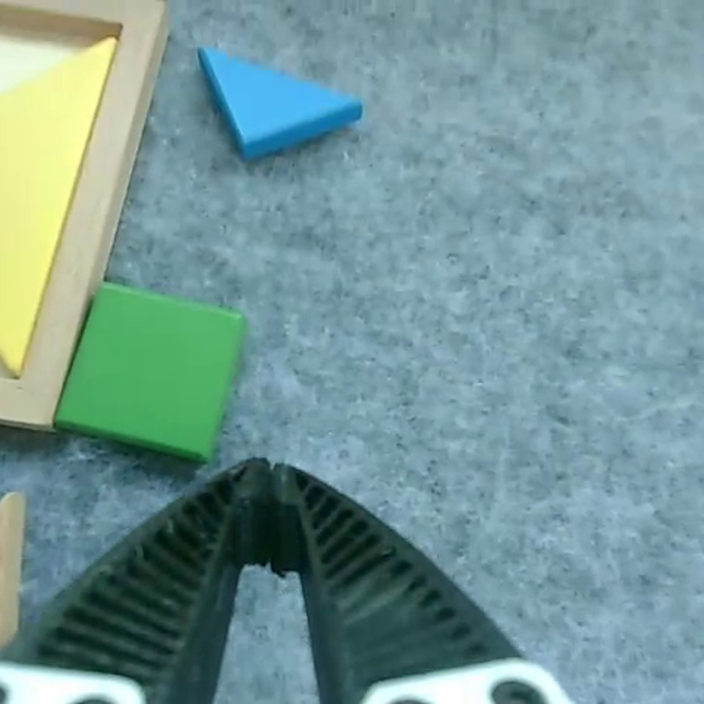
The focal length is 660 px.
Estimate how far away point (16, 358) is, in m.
0.150
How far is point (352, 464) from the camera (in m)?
0.156
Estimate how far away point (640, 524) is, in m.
0.154
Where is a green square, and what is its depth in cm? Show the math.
Location: (153, 368)
Edge pixels: (75, 352), (230, 389)
Size in the image = sqrt((230 - 75)^2 + (389 - 352)^2) = 159 px
True size ≈ 3.7 cm
Distance = focal length * true size / size in the image = 660 * 3.7 / 159 = 15.4 cm
